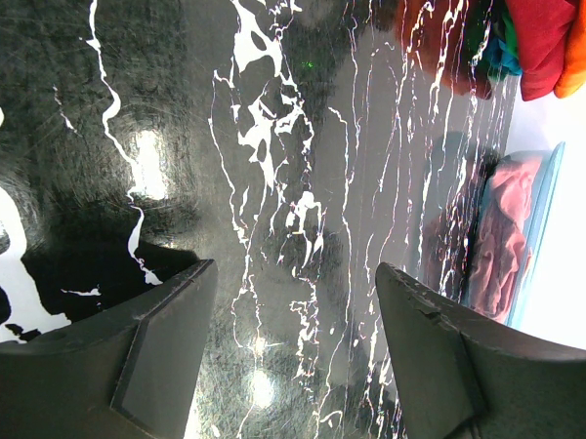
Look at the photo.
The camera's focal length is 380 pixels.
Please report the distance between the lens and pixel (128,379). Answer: The camera is 7.5 cm from pixel (128,379).
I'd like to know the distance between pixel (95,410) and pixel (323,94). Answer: Somewhere around 16.5 cm.
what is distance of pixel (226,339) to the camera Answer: 17.2 cm or so.
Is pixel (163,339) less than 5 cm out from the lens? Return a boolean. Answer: false
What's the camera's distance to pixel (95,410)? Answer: The camera is 6.4 cm from pixel (95,410).
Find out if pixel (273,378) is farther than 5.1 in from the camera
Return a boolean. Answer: true
